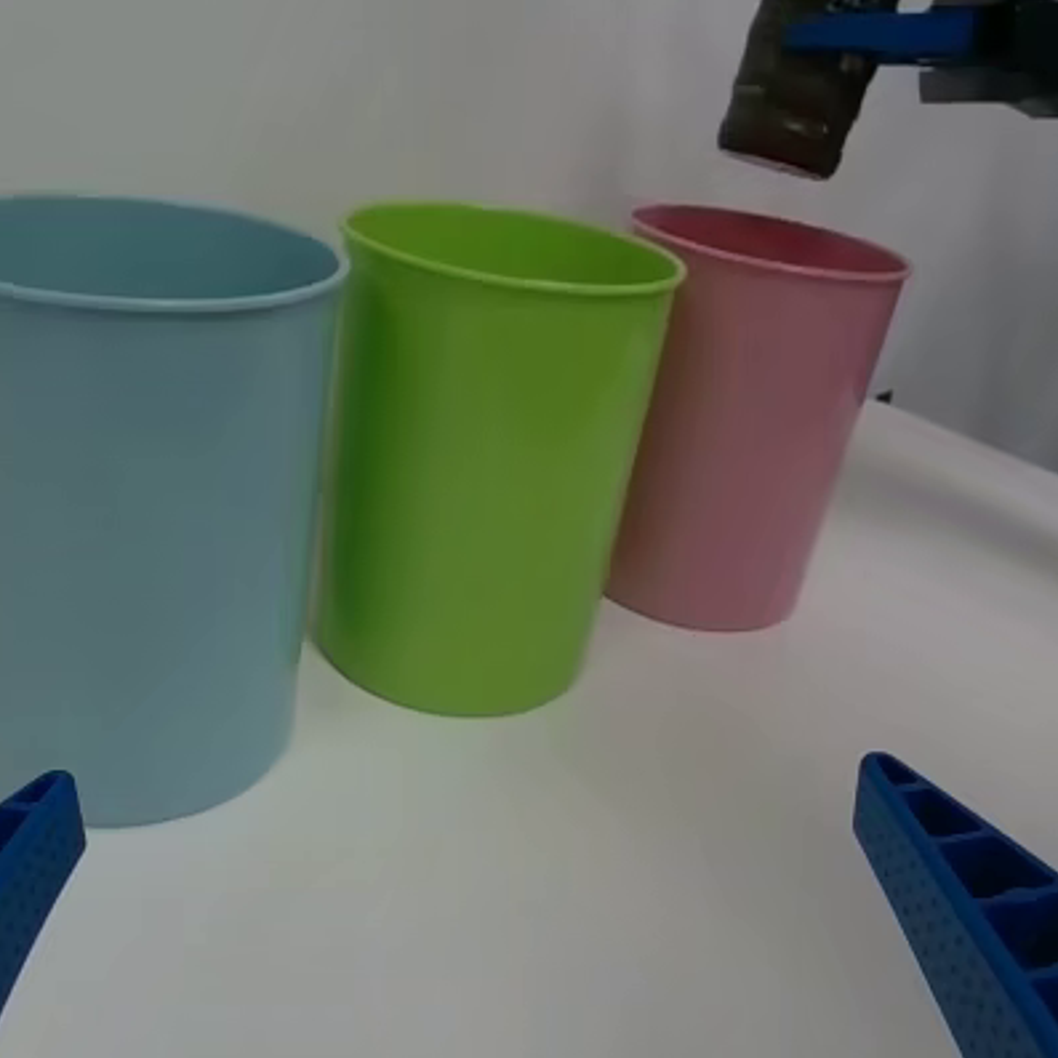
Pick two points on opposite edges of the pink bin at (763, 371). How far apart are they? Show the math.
True size ≈ 25.6 cm
Edges: (721, 631), (773, 218)
Size in the image = √((773 − 721)² + (631 − 218)²) = 416 px
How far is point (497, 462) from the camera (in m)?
0.439
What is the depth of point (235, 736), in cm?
41.4
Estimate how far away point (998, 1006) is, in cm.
10.3
